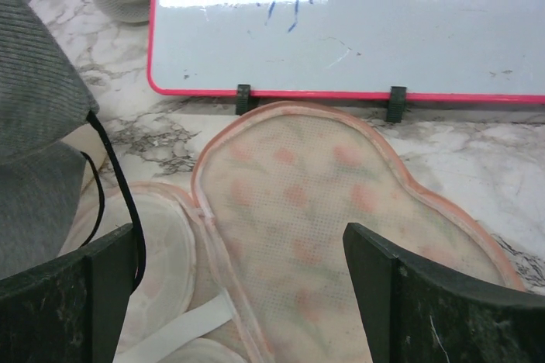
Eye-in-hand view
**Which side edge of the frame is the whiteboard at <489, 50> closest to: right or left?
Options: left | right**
right

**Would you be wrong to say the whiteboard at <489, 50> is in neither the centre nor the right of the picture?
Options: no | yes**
yes

